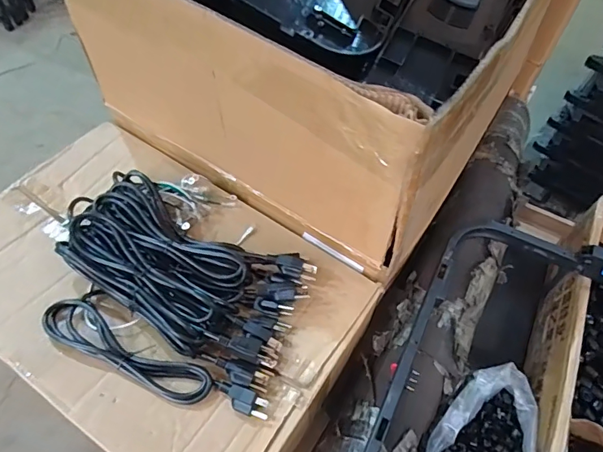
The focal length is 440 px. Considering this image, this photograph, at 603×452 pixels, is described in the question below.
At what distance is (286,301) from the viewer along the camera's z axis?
0.575 m

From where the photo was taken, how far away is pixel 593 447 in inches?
26.15

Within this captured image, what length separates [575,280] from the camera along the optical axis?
697 mm

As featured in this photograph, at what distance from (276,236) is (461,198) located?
0.335 metres

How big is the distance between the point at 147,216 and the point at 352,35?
0.356 metres

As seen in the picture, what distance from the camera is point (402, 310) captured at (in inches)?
24.86

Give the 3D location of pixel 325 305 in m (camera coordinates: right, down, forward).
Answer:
(0.032, 0.106, 0.590)

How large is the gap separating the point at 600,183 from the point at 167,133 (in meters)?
1.601

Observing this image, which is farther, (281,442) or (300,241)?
(300,241)

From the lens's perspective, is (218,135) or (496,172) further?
(496,172)

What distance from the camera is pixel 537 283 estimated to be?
880mm

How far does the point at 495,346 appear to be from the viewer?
0.878 meters

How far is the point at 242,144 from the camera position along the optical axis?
0.595 m

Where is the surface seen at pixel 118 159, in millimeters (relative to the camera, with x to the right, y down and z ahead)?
(-287, -105, 717)

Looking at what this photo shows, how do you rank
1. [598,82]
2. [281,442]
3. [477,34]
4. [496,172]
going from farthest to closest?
[598,82] → [496,172] → [477,34] → [281,442]

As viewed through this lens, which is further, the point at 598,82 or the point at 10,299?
the point at 598,82

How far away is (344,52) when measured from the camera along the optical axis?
0.513 meters

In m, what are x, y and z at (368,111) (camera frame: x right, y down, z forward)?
(0.061, -0.104, 0.397)

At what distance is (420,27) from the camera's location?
1.780 feet

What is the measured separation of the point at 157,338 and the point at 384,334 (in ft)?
0.994

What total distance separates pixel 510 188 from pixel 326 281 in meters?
0.410

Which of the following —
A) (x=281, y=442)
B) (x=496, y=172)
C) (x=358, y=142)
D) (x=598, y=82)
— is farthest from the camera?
(x=598, y=82)

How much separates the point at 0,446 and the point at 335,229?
4.626 feet
